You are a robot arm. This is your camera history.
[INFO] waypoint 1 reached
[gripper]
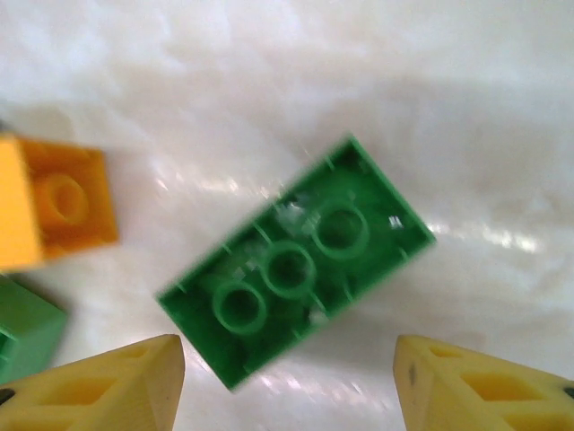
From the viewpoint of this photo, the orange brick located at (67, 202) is 9.7cm away.
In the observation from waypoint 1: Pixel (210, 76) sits 10.6cm from the camera.
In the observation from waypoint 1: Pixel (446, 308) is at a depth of 10.3cm.
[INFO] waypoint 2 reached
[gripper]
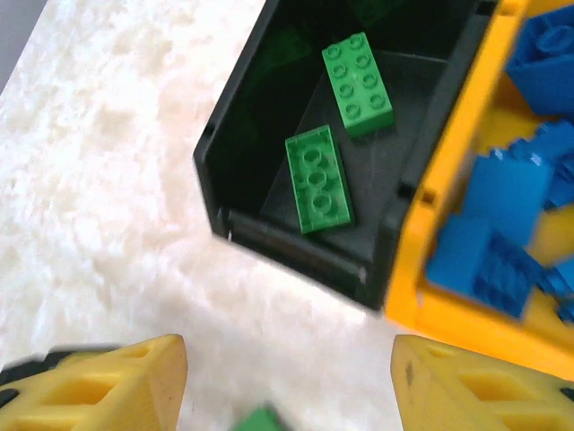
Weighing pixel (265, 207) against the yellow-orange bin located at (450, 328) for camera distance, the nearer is the yellow-orange bin located at (450, 328).
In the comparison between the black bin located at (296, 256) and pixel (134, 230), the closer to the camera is the black bin located at (296, 256).
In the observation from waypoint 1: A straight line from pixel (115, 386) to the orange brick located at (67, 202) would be 5.6cm long.
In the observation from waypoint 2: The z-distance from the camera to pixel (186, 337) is 26.4cm.
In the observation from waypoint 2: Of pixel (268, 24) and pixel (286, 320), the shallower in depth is pixel (268, 24).
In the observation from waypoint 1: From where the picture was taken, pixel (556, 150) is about 9.5cm away.
